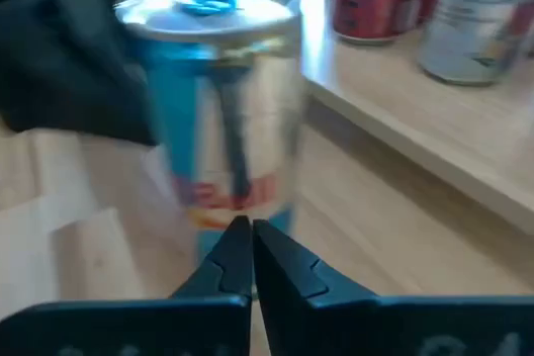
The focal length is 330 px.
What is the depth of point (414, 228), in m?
0.19
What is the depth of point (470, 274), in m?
0.16
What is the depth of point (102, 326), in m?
0.03
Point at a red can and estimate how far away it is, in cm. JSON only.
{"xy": [374, 15], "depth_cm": 24.1}
